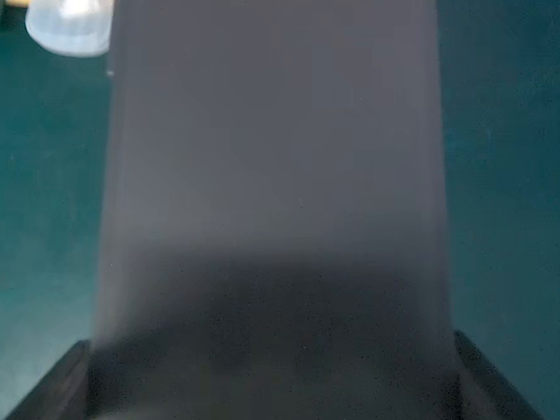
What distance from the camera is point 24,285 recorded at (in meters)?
0.359

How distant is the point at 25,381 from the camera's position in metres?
0.352

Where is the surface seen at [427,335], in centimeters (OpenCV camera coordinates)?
(3.0, 2.3, 9.6)

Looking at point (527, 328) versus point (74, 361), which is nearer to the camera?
point (74, 361)

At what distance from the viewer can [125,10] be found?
88mm

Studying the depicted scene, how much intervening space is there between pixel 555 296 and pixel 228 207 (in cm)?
38.1

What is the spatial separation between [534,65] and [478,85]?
59mm

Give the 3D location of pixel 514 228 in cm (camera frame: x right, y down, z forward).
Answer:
(19.9, 1.0, 39.2)

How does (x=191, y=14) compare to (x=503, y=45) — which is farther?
(x=503, y=45)

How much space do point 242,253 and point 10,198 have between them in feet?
1.160

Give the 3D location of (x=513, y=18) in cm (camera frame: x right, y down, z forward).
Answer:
(22.8, -17.6, 41.5)

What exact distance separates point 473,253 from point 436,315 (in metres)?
0.318

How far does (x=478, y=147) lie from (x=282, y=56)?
353mm

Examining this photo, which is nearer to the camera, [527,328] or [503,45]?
[527,328]

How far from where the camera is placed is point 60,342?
1.169 feet

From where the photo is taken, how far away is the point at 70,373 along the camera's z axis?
0.084m

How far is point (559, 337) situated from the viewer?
0.385m

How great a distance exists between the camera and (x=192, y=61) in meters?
0.091

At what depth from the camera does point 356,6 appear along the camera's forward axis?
3.62 inches

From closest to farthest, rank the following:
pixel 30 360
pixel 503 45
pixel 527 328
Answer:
pixel 30 360 → pixel 527 328 → pixel 503 45

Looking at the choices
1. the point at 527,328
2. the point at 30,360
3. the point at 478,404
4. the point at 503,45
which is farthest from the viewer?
the point at 503,45

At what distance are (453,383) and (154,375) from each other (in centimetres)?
5.8

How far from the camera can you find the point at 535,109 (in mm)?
405
